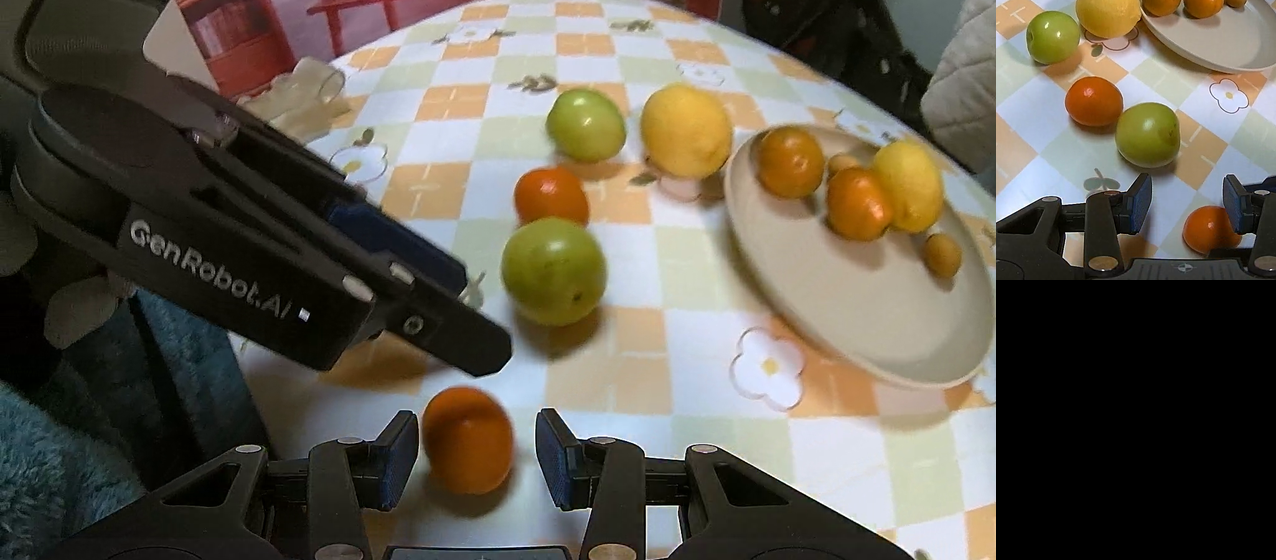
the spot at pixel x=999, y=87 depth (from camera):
0.218 meters
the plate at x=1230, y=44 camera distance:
0.295 meters
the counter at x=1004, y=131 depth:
0.203 meters
